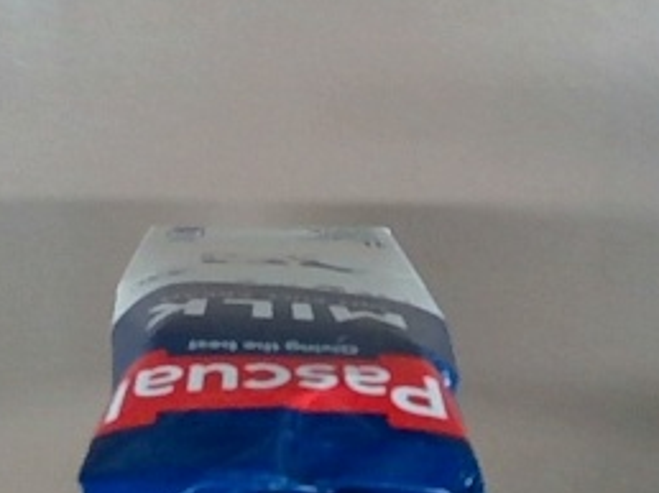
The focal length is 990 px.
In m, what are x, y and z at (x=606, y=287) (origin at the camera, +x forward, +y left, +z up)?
(0.419, -0.118, -0.018)

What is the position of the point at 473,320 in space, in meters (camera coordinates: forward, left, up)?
(0.417, -0.061, -0.031)

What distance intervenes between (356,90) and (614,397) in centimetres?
17.5

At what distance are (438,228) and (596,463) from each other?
5.12 inches

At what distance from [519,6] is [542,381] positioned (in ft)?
0.517

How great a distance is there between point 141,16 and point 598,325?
8.93 inches

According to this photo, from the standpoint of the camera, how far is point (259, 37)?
0.387m

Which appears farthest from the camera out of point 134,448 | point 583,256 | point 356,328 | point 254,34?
point 583,256

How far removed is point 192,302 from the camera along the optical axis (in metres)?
0.167

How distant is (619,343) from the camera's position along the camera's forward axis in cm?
42.4

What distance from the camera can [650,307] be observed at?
16.62 inches

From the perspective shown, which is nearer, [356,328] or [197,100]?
[356,328]

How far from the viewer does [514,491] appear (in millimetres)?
434

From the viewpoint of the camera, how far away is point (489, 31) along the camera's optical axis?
39.3cm

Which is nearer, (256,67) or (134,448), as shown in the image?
(134,448)

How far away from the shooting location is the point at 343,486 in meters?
0.120

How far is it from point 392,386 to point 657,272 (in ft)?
1.014

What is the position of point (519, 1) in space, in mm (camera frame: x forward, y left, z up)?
(392, -75, 97)

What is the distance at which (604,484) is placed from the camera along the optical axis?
1.433ft

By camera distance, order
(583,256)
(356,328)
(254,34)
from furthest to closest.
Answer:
(583,256) → (254,34) → (356,328)

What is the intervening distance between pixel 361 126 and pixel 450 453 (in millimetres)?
280

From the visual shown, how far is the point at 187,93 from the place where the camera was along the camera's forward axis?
1.275 feet

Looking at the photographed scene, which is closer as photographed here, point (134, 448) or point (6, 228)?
point (134, 448)
